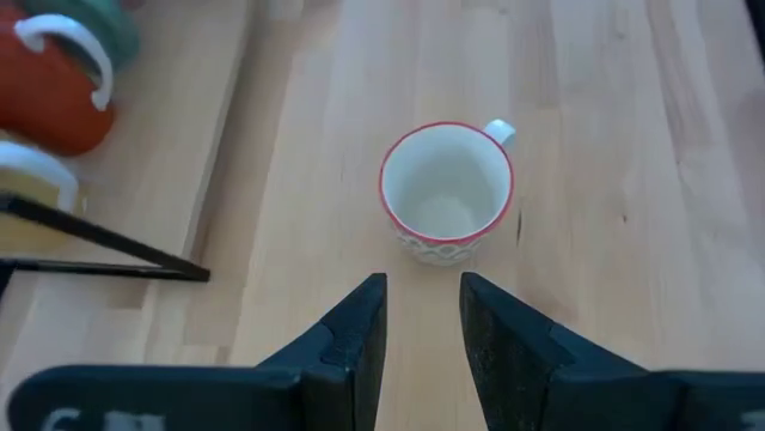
How far does the green mug near column 102, row 18 sit to either side of the jaws? [inches] Roughly is fine. -> 10 left
Is the gripper currently to the right of the handle near column 56, row 24, so that it must move left? Yes or no? -> yes
Quick one: depth of the green mug near column 102, row 18? [inches] Roughly is fine. Leave out the unit. -> 13
